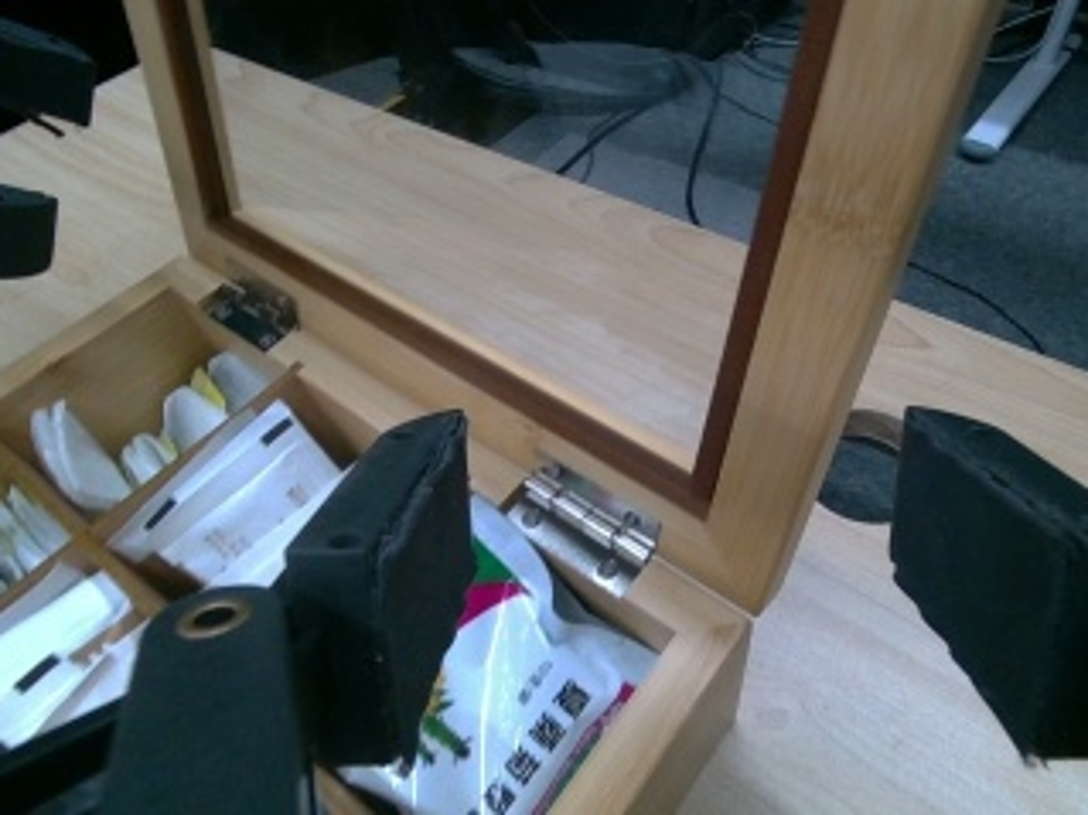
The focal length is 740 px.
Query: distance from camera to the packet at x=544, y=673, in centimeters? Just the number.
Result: 17.2
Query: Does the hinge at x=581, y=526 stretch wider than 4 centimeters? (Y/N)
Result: N
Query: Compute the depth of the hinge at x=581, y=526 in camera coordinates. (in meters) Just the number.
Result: 0.180
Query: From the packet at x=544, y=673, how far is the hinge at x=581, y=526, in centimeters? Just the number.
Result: 3.5
